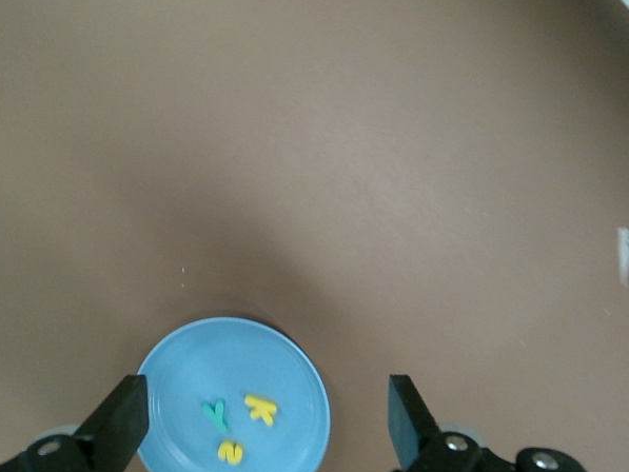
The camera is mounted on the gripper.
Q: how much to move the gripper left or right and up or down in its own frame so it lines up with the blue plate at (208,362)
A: Left: 7.8 cm, down: 9.5 cm.
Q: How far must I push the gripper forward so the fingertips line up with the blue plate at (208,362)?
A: 24.0 cm.
